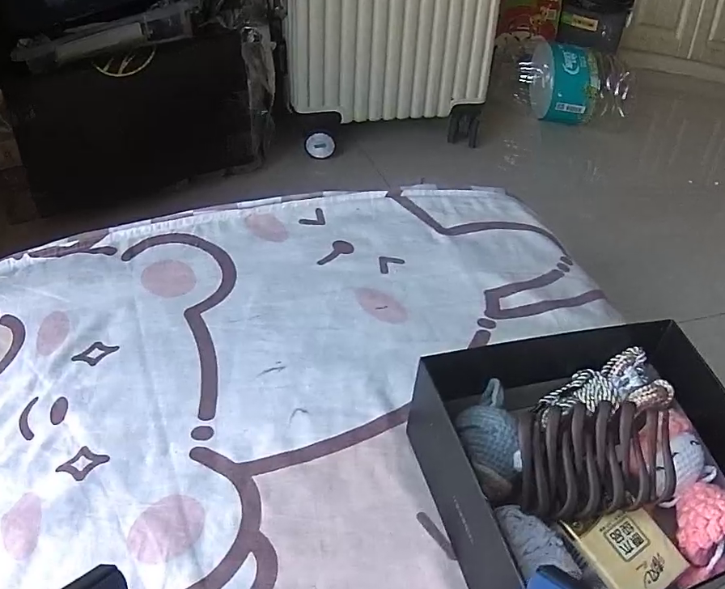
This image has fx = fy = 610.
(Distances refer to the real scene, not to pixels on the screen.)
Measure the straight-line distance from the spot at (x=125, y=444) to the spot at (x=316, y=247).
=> 243 millimeters.
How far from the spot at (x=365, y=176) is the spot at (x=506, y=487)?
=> 716 millimeters.
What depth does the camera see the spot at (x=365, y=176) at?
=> 963 millimeters.
